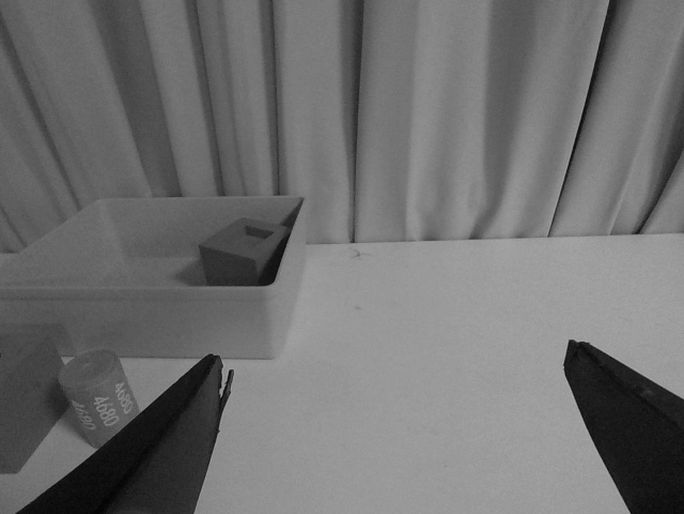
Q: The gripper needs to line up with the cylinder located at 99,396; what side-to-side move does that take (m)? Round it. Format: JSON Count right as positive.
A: {"right_m": -0.21}
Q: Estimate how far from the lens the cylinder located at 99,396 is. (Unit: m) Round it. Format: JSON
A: {"estimate_m": 0.35}
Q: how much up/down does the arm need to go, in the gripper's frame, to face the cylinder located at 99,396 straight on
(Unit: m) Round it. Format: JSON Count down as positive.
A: {"down_m": 0.20}
